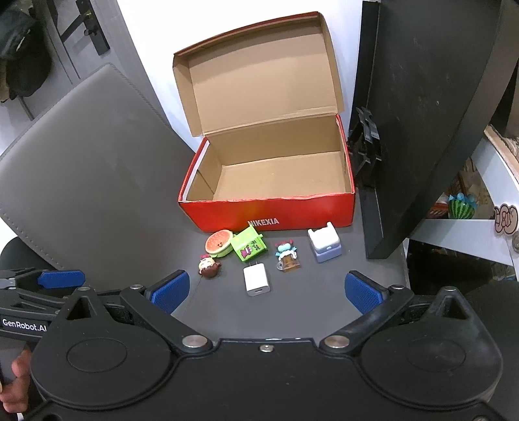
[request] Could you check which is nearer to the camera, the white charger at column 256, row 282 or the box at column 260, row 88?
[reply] The white charger is the nearer one.
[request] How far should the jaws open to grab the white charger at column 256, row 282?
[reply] Probably around 3.7cm.
